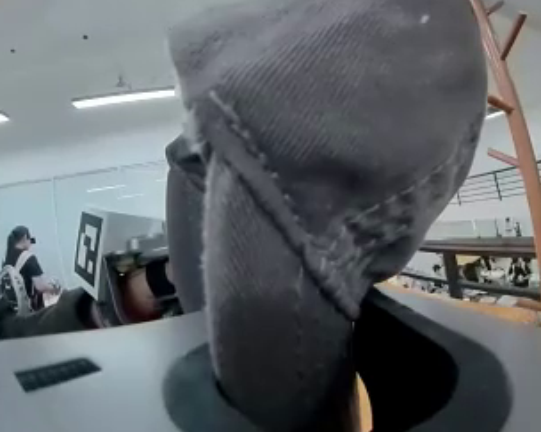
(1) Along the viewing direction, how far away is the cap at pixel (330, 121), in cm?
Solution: 5.8
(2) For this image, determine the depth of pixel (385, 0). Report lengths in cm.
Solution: 5.3
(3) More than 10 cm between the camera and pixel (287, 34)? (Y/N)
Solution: N
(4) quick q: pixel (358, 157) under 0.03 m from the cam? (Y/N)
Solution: N
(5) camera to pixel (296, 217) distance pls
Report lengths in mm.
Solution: 63
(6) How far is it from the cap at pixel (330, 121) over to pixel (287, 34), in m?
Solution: 0.024
